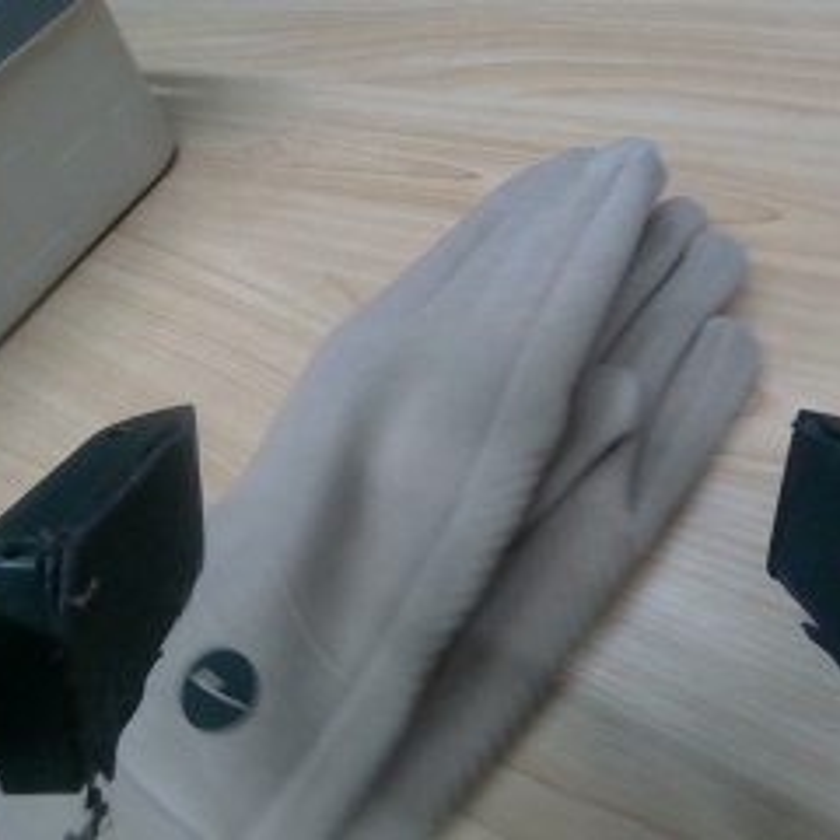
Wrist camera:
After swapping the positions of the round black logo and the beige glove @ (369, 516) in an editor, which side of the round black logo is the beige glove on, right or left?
left
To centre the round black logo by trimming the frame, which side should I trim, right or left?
right
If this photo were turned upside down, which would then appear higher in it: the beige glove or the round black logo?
the round black logo
